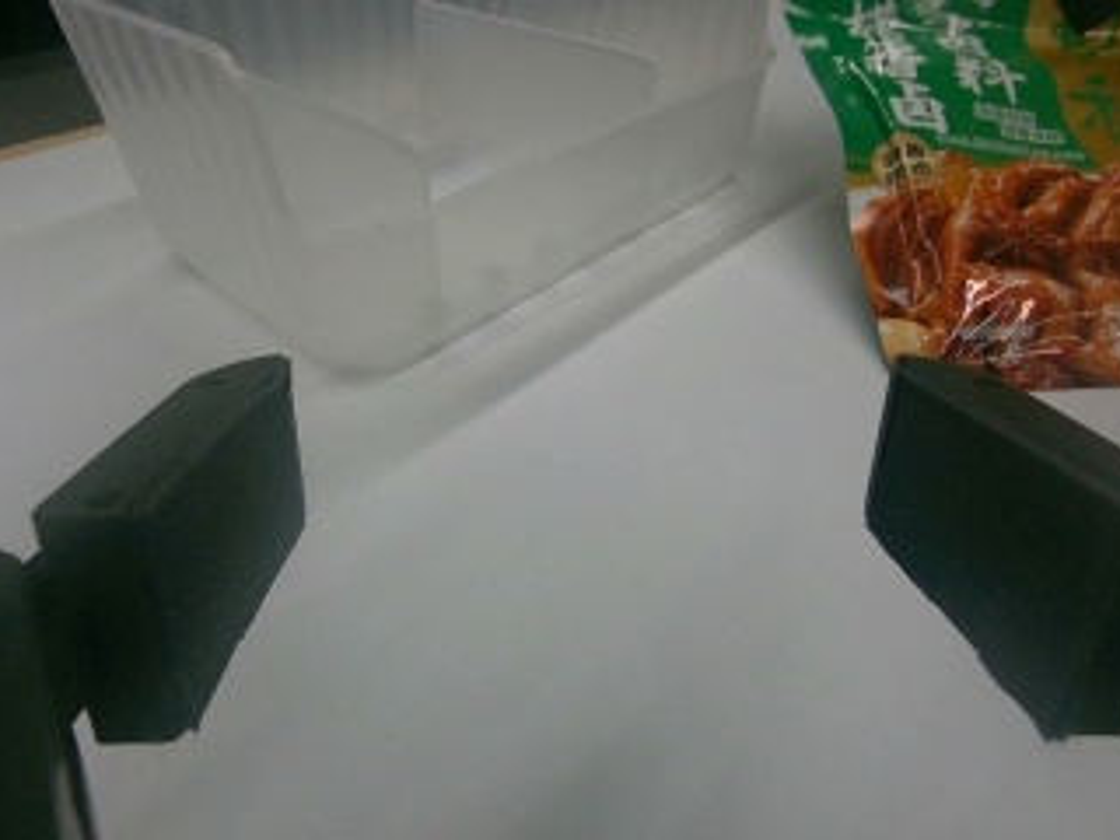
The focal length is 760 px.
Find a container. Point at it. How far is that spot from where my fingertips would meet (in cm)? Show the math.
Where the fingertips would meet: at (572, 387), depth ~ 10.8 cm
Container: at (397, 155), depth ~ 21.0 cm
Ahead = object depth - fingertip depth = 21.0 - 10.8 = 10.2 cm
Right of the fingertips ~ -4.4 cm
Down from the fingertips ~ -6.9 cm
Total distance = sqrt(ahead**2 + right**2 + down**2) = sqrt(10.2**2 + (-4.4)**2 + (-6.9)**2) = 13.1 cm
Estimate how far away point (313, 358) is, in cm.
23.8
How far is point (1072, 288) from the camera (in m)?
0.247
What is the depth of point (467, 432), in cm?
21.2
